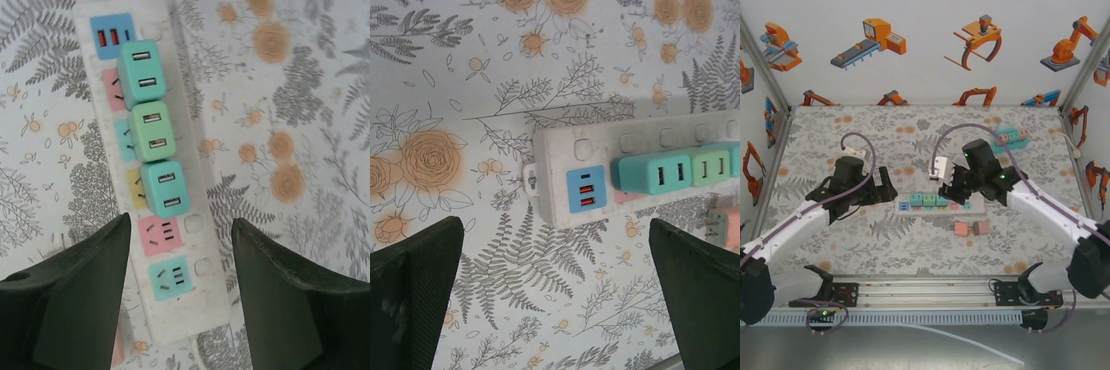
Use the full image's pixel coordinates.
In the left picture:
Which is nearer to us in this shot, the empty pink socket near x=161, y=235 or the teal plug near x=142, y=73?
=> The teal plug, it seems.
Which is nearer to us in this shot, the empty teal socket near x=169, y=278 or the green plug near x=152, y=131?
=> The green plug, it seems.
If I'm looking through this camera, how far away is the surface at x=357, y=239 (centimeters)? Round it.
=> 35 centimeters from the camera.
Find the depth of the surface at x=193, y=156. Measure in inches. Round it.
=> Depth: 11 inches.
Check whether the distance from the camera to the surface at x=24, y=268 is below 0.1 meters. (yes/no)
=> No
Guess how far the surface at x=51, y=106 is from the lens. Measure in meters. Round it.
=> About 0.26 meters from the camera.
